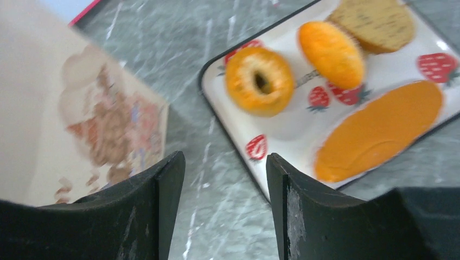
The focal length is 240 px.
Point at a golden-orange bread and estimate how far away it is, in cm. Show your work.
Location: (377, 132)
Edges: (362, 109), (394, 156)
Apparent size = √((394 - 362)² + (156 - 109)²) = 57 px
Real size ≈ 6.8 cm
Depth = focal length × real size / apparent size = 240 × 6.8 / 57 = 28.6 cm
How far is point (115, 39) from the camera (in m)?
0.43
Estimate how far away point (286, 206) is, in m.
0.09
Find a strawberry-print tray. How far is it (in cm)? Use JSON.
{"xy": [285, 134], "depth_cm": 35.0}
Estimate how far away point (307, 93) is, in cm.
36.2
